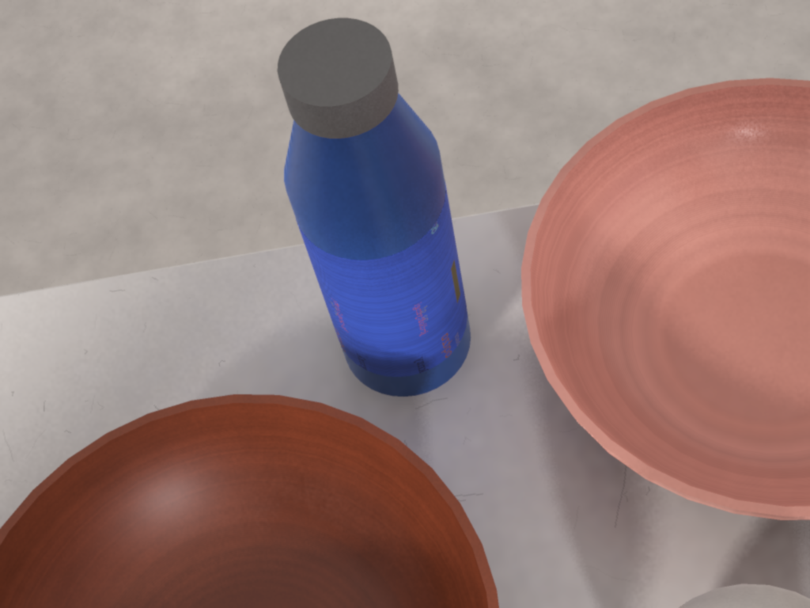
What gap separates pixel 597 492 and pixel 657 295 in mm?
75

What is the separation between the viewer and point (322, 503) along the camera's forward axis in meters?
0.408

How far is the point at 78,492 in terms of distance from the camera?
39.7 centimetres

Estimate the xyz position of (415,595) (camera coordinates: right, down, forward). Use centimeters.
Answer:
(0.3, 8.9, 39.0)

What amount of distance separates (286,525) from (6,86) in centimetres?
128.3

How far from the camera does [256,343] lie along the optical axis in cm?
46.2

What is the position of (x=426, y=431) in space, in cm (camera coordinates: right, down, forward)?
(0.7, 4.3, 43.5)

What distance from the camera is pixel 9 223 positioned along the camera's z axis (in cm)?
145.4

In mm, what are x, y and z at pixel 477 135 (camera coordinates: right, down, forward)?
(81, -188, 1432)

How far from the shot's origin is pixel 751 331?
434mm

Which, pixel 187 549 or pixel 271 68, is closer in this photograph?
pixel 187 549

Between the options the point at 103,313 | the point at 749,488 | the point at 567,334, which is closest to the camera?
the point at 749,488

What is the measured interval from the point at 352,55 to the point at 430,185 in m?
0.048

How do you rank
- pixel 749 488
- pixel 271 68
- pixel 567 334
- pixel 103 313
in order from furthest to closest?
pixel 271 68
pixel 103 313
pixel 567 334
pixel 749 488

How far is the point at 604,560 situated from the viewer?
1.325ft

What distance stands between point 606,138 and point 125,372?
0.190 metres

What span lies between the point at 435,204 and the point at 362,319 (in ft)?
0.170

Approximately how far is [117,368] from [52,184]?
3.504 ft

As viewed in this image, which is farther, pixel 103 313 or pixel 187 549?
pixel 103 313

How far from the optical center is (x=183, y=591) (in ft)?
1.350

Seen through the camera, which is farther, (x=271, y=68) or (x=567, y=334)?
(x=271, y=68)

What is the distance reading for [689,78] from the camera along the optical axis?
1.435 m

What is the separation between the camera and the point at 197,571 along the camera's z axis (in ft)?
1.358
